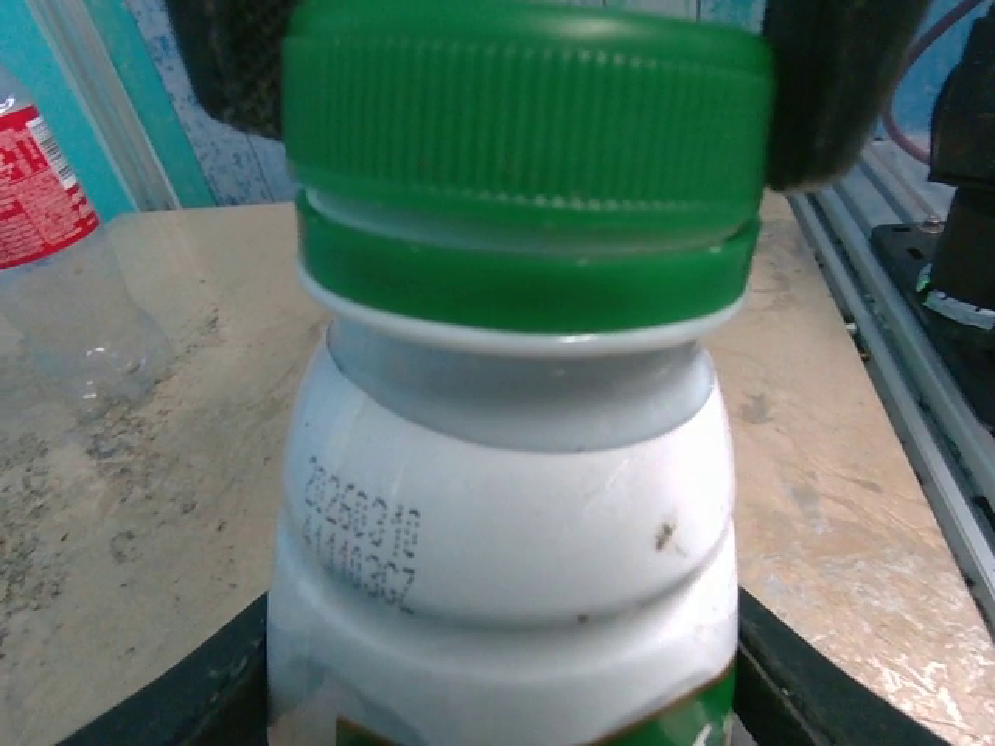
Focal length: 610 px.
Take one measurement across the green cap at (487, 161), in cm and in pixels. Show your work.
Real span ≈ 3.5 cm
Edge pixels: (285, 139), (761, 192)
Apparent span = √((761 − 285)² + (192 − 139)²) = 479 px
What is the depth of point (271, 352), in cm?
40.9
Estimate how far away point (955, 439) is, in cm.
27.5
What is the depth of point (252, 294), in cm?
48.4
